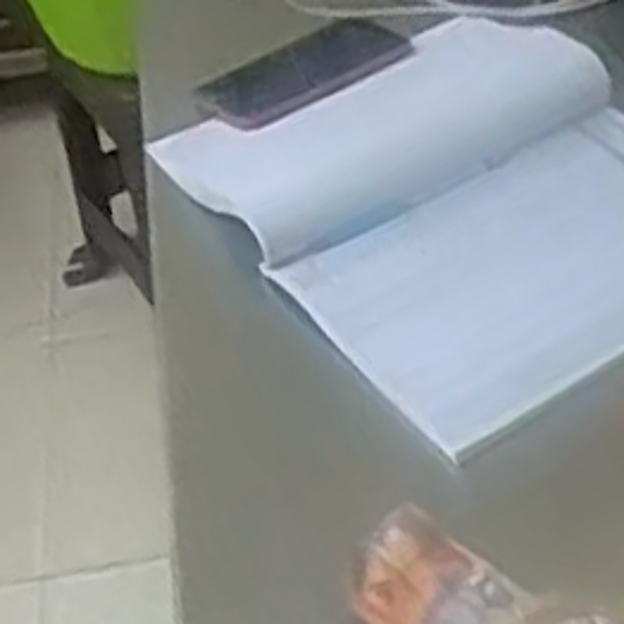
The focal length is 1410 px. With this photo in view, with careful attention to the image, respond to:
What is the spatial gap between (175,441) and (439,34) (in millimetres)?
373

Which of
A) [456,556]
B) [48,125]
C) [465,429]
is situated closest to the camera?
[456,556]

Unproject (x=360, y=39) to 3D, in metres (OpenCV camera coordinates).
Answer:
(0.037, -0.212, 1.091)

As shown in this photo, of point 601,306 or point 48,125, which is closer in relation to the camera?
point 601,306

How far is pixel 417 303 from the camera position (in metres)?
0.906

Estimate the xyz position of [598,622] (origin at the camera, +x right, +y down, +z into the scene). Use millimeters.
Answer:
(146, 158, 719)

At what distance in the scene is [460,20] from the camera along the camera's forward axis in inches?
43.09

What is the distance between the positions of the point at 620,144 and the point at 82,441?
1040 mm

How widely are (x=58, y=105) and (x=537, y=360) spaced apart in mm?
1318

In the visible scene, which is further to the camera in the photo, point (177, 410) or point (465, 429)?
point (177, 410)

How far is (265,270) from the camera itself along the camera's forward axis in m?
0.926

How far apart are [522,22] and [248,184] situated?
28.1 cm

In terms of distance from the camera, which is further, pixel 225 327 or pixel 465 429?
pixel 225 327

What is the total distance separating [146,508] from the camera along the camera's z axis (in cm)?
176.1

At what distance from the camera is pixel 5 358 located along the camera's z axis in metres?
1.971

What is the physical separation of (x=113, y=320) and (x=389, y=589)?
1281mm

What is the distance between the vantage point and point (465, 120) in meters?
1.014

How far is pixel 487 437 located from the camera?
827 millimetres

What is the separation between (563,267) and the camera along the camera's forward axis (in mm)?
911

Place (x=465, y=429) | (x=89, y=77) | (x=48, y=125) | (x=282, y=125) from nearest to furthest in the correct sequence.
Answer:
(x=465, y=429) < (x=282, y=125) < (x=89, y=77) < (x=48, y=125)

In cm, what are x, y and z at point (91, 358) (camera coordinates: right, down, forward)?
(-29.5, 6.1, 195.6)

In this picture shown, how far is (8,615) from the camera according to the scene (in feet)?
5.497

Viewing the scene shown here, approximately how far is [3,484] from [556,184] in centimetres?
103.8
